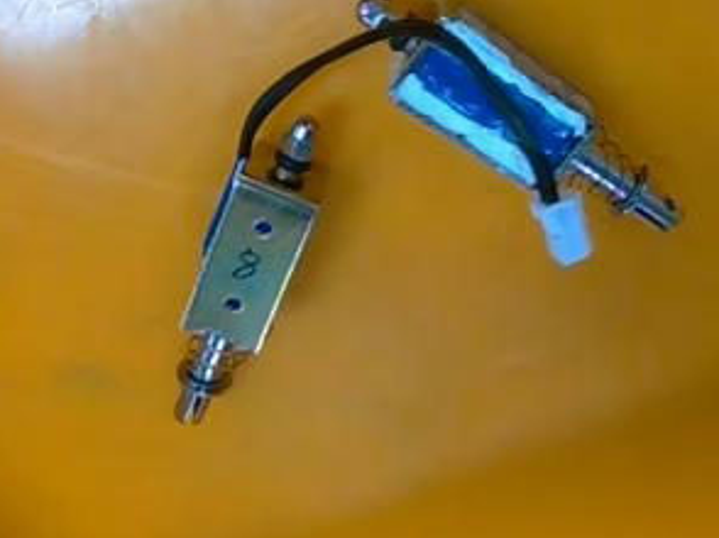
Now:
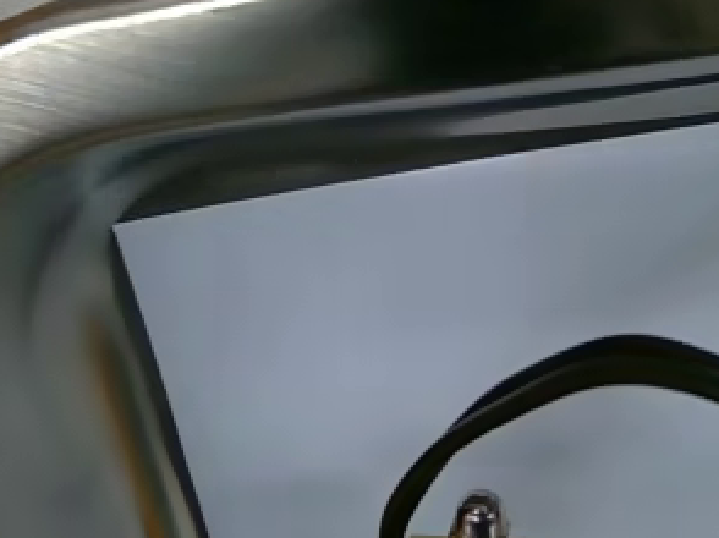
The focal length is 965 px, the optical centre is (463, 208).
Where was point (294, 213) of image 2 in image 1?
out of view
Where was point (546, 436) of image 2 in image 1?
out of view
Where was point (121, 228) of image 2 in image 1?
out of view
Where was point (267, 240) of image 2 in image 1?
out of view
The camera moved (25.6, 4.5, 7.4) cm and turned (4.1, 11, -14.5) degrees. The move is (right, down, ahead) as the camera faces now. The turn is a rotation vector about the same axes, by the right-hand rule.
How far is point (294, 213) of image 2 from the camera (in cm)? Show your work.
In image 1: out of view, so can't triangulate
Depth ≈ 10.9 cm
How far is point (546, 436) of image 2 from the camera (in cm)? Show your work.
In image 1: out of view, so can't triangulate
Depth ≈ 12.0 cm
